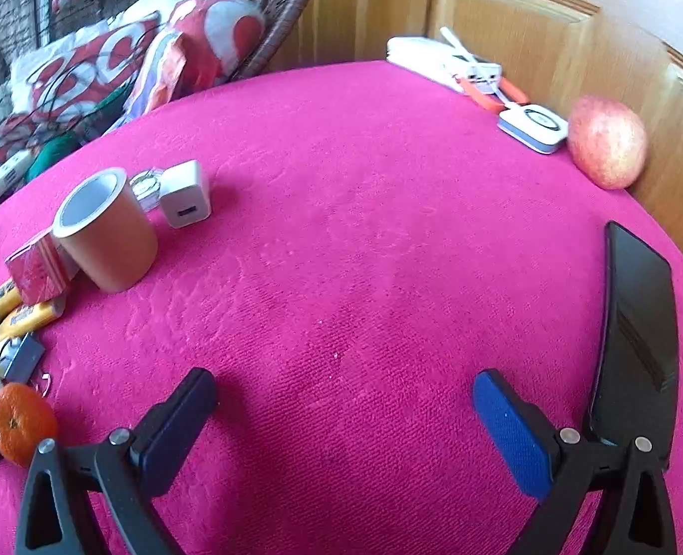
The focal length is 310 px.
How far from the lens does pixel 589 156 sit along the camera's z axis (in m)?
0.18

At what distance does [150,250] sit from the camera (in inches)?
5.67

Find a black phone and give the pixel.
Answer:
[640, 322]

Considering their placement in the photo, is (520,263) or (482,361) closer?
(482,361)

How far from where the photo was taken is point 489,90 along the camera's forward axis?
11.27 inches

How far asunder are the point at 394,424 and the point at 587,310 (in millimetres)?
126

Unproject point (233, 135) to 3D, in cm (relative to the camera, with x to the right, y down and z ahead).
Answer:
(-9.0, -11.9, 22.6)

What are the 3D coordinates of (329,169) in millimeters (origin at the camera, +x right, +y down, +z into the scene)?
(-8, -71, 194)

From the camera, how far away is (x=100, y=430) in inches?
3.67

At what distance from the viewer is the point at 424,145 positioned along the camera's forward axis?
21.4 centimetres

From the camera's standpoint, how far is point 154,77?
0.27m

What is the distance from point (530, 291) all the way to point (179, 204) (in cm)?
19.6

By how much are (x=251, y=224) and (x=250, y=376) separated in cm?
8.6

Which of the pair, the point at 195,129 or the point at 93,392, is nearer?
the point at 93,392

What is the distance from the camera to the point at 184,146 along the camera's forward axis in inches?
8.69

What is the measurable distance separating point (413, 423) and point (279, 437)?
5.1 centimetres

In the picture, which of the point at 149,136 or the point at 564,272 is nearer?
the point at 564,272

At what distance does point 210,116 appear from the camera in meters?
0.25
